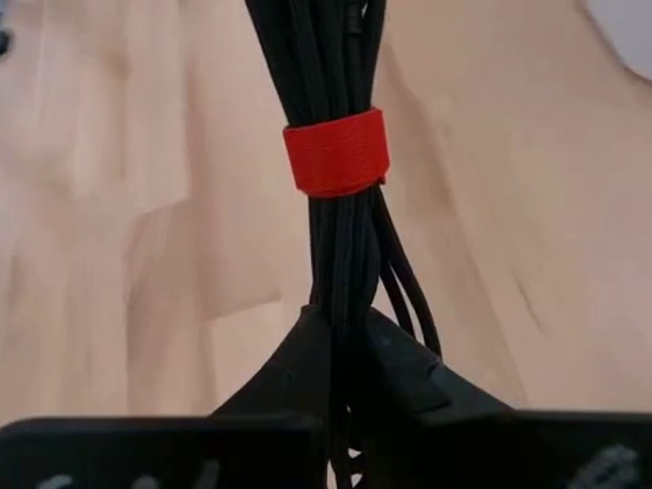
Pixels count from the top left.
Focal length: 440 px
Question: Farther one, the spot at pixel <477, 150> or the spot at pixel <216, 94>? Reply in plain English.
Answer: Seen from the camera, of the spot at pixel <477, 150> and the spot at pixel <216, 94> the further one is the spot at pixel <216, 94>.

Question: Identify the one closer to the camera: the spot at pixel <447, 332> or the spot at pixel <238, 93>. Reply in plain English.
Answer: Of the spot at pixel <447, 332> and the spot at pixel <238, 93>, the one in front from the camera's view is the spot at pixel <447, 332>.

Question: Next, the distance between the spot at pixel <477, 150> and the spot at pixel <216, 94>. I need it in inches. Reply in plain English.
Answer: Taking depth into account, the spot at pixel <477, 150> and the spot at pixel <216, 94> are 6.6 in apart.

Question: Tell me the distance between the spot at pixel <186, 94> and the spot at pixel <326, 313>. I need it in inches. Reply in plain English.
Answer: In the real scene, the spot at pixel <186, 94> and the spot at pixel <326, 313> are separated by 9.8 in, point to point.

